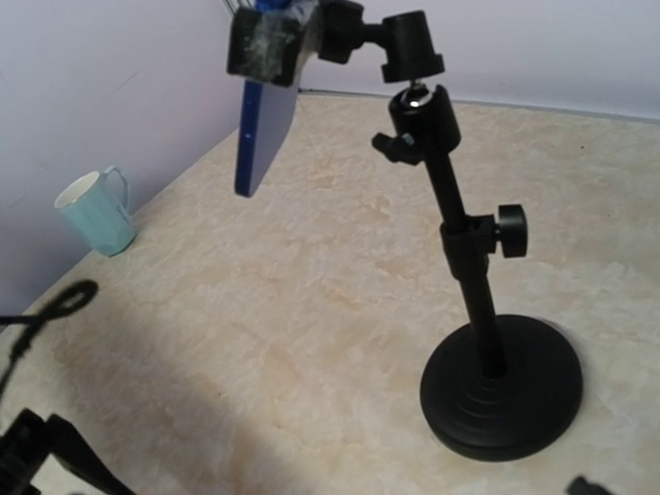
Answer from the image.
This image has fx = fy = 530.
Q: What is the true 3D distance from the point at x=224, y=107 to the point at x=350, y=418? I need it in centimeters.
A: 72.8 centimeters
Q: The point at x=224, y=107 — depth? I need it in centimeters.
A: 96.3 centimeters
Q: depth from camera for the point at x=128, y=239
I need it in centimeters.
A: 75.9 centimeters
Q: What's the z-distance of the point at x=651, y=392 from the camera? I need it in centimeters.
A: 29.8 centimeters
